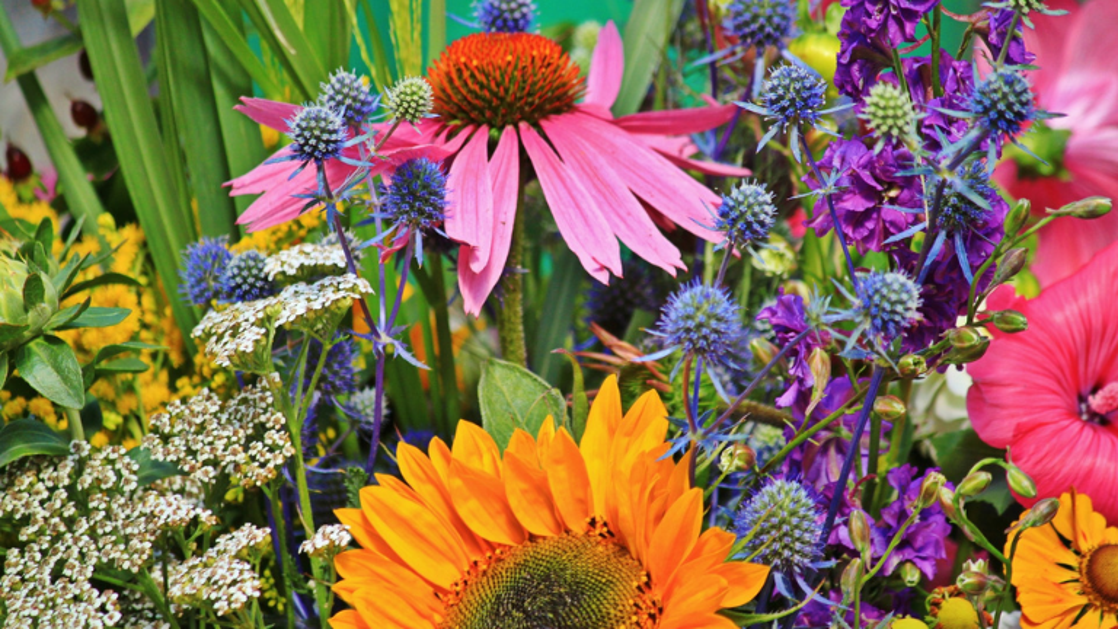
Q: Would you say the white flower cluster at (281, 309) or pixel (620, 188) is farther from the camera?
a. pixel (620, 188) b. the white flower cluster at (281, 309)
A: a
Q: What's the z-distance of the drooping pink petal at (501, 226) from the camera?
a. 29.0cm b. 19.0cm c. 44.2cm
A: a
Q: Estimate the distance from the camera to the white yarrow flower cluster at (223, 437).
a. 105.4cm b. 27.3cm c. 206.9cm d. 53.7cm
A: b
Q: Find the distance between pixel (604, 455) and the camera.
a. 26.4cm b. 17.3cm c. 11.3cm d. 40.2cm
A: a
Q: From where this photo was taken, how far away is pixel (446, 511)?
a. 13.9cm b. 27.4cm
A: b
